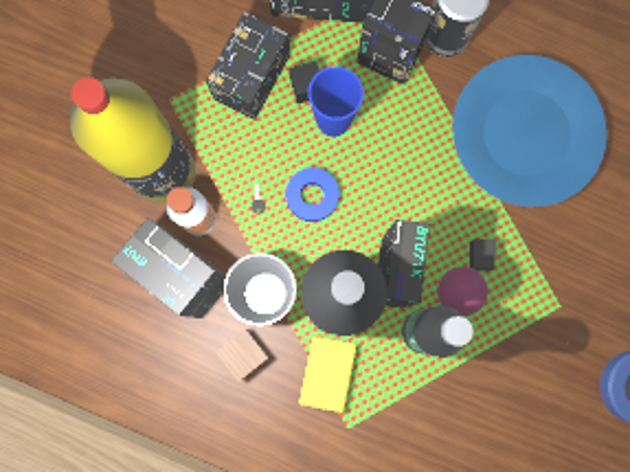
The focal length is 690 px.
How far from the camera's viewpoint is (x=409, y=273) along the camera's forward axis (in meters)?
0.758

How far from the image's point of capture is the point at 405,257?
0.761m

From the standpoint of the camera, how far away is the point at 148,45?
3.219 ft

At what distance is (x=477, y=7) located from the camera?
2.818ft

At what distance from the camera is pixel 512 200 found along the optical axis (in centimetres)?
93.1

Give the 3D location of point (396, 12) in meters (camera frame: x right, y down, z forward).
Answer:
(0.101, -0.277, 0.856)

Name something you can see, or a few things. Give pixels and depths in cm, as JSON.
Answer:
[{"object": "bottle", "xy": [435, 332], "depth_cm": 74.0}, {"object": "box", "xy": [405, 262], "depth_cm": 76.0}]

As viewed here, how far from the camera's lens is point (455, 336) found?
69.4 cm

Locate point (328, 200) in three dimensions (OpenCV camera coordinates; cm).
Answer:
(1.8, -4.7, 93.0)

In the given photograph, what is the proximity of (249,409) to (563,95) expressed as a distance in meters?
0.614

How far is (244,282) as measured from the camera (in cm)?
91.1

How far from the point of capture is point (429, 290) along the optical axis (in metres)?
0.931
